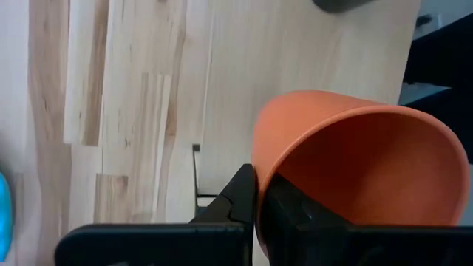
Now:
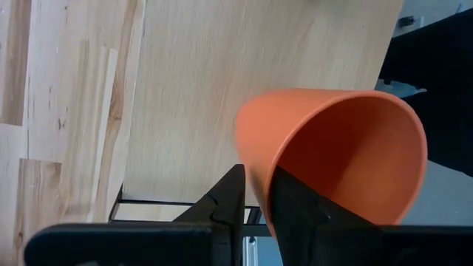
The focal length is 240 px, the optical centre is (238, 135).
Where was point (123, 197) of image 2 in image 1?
[200, 192]
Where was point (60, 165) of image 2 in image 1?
[127, 178]
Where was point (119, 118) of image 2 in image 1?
[173, 134]
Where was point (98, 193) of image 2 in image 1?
[158, 201]
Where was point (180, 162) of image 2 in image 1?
[241, 161]
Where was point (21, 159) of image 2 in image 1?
[97, 175]
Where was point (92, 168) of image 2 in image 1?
[153, 179]
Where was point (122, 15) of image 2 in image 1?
[173, 48]
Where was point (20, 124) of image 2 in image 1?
[96, 145]
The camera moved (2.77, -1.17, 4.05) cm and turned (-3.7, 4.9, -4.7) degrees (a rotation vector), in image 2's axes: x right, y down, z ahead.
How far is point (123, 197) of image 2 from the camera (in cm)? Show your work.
In image 1: (200, 192)
Lens distortion: small
Without the rotation = (200, 192) rotated by (3.7, -4.9, 4.7) degrees = (175, 173)
Shift in x = 175 - 123 = 52 px
Pixels from centre = 175 - 238 = -63 px
Depth = (focal length * move right - pixels from centre * move ahead) / shift = (240 * 2.77 - (-63) * 4.05) / 52 = (664.8 - (-255.15)) / 52 = 919.95 / 52 = 17.7 cm
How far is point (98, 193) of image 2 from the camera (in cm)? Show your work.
In image 1: (158, 201)
Lens distortion: small
Without the rotation = (158, 201) rotated by (3.7, -4.9, 4.7) degrees = (131, 179)
Shift in x = 131 - 98 = 33 px
Pixels from centre = 131 - 238 = -107 px
Depth = (focal length * move right - pixels from centre * move ahead) / shift = (240 * 2.77 - (-107) * 4.05) / 33 = (664.8 - (-433.35)) / 33 = 1098.15 / 33 = 33.3 cm
